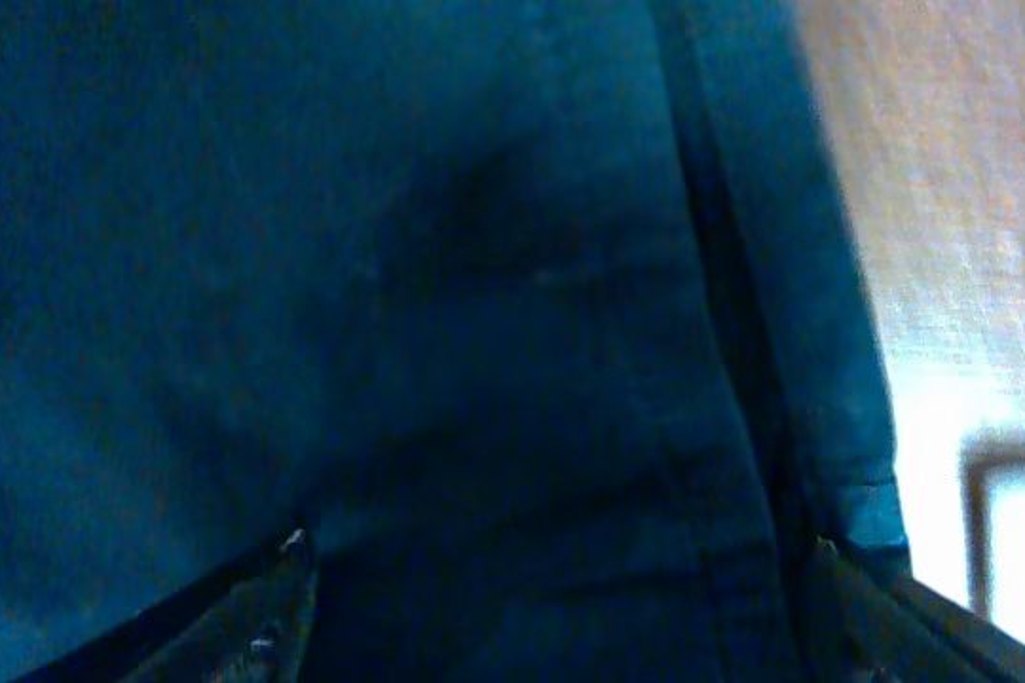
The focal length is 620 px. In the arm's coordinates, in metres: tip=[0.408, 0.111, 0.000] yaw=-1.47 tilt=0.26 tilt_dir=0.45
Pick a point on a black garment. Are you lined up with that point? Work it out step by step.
Black garment: at (333, 306)
Spot straight below the gripper: (559, 552)
Offset right in the image ≈ -0.035 m
Offset up in the image ≈ 0.039 m
Image right, in the arm's axes = (cos(yaw), sin(yaw)) = (cos(-1.47), sin(-1.47)) = (0.101, -0.995)
Image up, in the arm's axes = (-sin(yaw), cos(yaw)) = (0.995, 0.101)
Move = offset right × image right + offset up × image up = -0.035 × (0.101, -0.995) + 0.039 × (0.995, 0.101) = (0.035, 0.039) m
New position = tip + move = (0.408, 0.111) + (0.035, 0.039) = (0.443, 0.150) m
Length of the move = √(0.035² + 0.039²) = 0.052 m
Lined up (within 0.02 m)? 0.052 ≥ 0.02, so no
